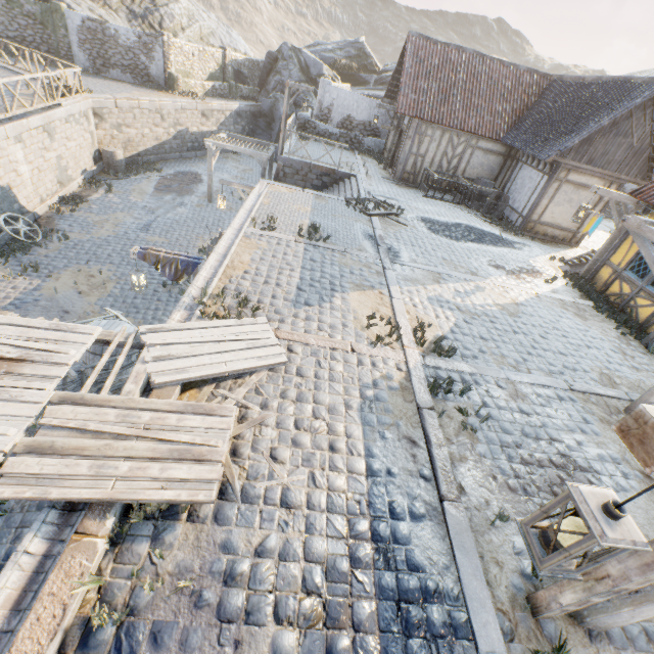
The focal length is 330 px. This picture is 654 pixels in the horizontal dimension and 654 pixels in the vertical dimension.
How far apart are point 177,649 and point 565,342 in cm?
915

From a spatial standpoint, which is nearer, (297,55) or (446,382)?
(446,382)

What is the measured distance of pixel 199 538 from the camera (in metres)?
3.29

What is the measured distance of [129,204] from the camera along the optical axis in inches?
620

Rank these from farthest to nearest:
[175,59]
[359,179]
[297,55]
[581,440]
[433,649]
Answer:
1. [297,55]
2. [175,59]
3. [359,179]
4. [581,440]
5. [433,649]

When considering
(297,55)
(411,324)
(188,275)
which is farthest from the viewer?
(297,55)

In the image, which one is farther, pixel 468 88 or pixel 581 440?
pixel 468 88

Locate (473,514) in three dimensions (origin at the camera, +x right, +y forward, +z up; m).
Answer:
(1.85, 4.12, -2.36)

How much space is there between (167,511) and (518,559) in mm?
4007

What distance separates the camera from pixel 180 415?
158 inches

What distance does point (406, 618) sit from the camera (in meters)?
3.16

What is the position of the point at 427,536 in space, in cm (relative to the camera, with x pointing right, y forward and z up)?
(117, 379, -243)

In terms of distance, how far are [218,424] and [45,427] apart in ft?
5.87

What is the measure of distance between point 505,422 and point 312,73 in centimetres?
3217

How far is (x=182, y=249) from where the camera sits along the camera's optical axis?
1367 cm

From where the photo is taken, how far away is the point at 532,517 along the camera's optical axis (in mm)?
2027

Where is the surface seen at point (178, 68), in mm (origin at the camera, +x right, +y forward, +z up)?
(-10685, 23500, 18543)

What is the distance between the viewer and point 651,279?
9219 millimetres

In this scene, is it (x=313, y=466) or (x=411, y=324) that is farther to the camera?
(x=411, y=324)

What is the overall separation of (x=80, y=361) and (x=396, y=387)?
279 inches

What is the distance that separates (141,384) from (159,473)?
133cm

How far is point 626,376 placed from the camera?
745 centimetres

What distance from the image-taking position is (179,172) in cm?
2070
